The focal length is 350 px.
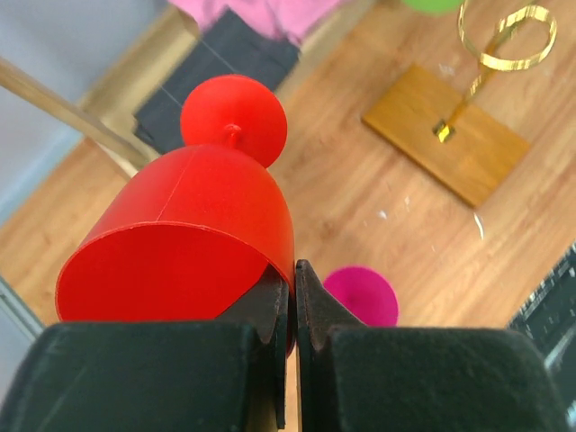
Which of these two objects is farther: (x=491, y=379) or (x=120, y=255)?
(x=120, y=255)

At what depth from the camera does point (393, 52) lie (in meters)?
0.563

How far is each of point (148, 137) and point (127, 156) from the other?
2.07 inches

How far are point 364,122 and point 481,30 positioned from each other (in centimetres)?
24.4

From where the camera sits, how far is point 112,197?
22.89 inches

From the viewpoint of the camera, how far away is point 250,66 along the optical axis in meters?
0.521

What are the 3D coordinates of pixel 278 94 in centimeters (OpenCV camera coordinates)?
(-2.3, -19.3, 54.5)

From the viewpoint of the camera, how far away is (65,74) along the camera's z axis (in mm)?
547

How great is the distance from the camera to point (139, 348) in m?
0.033

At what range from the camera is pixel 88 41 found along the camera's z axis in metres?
0.543

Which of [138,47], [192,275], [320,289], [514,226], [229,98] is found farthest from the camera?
[138,47]

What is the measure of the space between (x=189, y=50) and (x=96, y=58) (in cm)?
15.6

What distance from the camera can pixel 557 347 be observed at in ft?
1.509

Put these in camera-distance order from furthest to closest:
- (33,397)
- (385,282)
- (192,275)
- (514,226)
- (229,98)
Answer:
(514,226) → (385,282) → (229,98) → (192,275) → (33,397)

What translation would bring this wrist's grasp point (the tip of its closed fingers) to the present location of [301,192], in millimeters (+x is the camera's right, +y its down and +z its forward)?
(14, -60, 394)

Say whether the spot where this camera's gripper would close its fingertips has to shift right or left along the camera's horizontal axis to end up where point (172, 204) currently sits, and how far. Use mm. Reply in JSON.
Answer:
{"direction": "left", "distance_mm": 34}

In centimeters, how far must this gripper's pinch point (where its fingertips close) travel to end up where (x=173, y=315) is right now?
5.5

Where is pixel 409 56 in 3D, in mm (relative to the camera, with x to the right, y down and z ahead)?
(185, -261, 559)

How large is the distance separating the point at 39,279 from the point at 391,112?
624 millimetres

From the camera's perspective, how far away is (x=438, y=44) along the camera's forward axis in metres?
0.556

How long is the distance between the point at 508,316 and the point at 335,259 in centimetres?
24.8

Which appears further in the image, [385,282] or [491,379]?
[385,282]

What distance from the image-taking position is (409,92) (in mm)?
529

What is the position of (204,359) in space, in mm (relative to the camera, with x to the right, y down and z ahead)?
(-8, 13, 32)

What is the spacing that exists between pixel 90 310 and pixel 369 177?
1.510ft

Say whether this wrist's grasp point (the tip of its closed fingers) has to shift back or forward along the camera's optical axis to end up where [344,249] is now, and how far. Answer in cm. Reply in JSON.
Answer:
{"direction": "forward", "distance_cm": 37.2}

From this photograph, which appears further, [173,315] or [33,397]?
[173,315]
